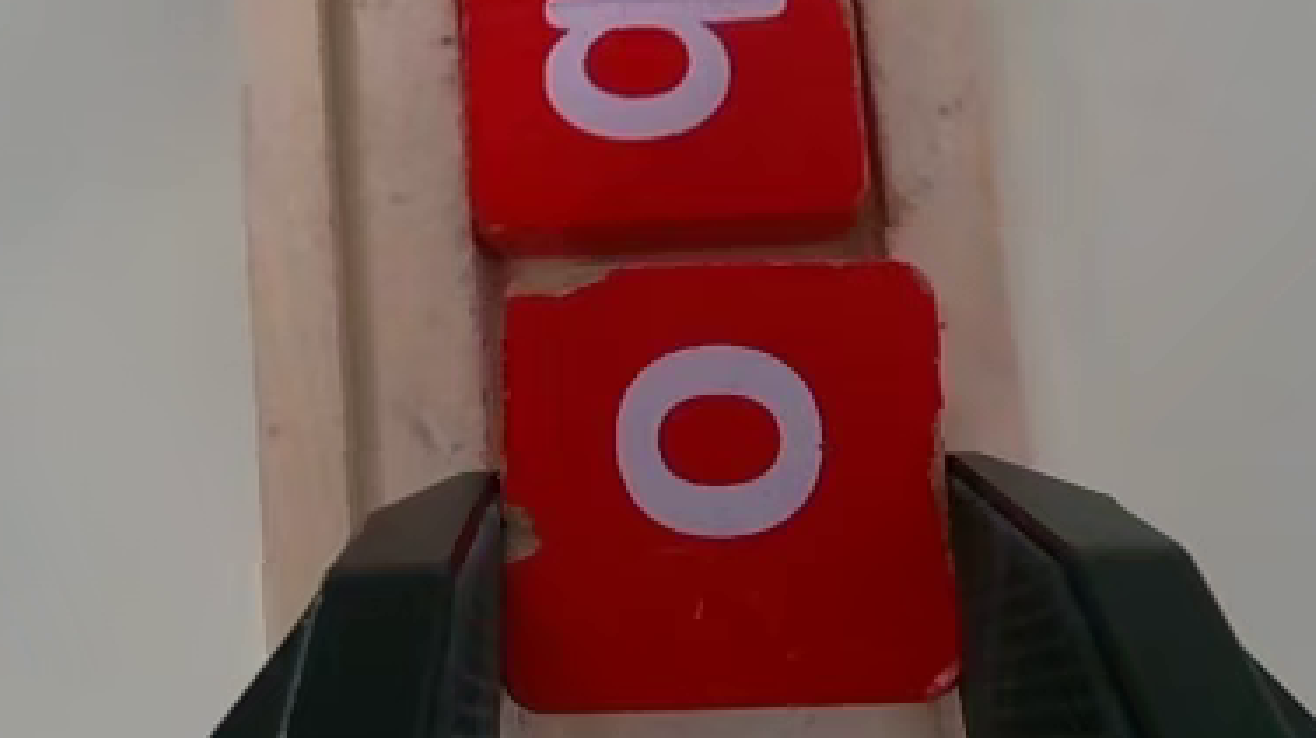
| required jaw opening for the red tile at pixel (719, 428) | 0.030 metres |
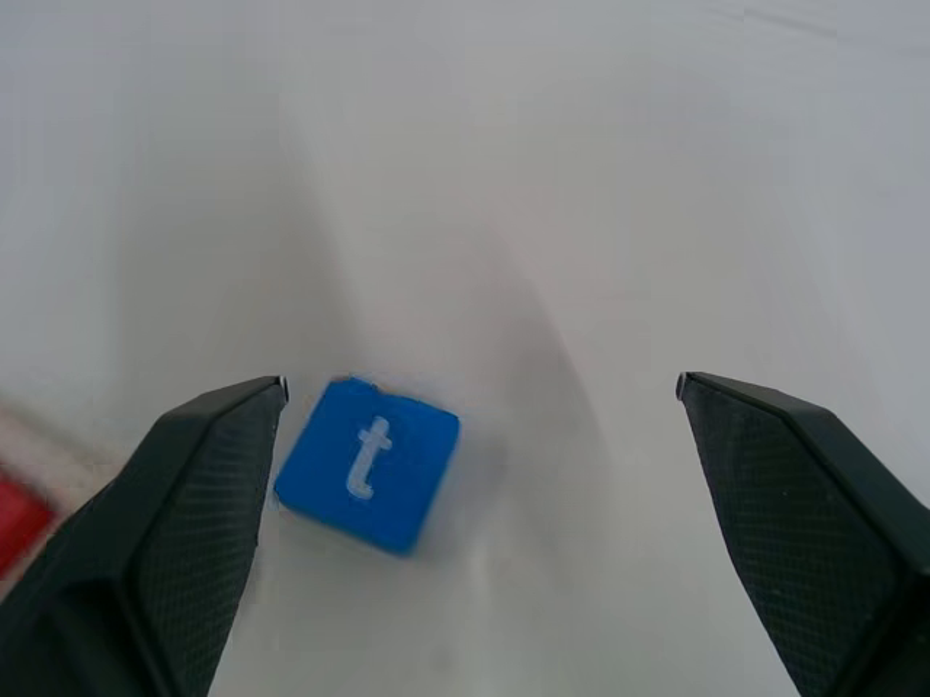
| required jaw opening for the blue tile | 0.030 metres |
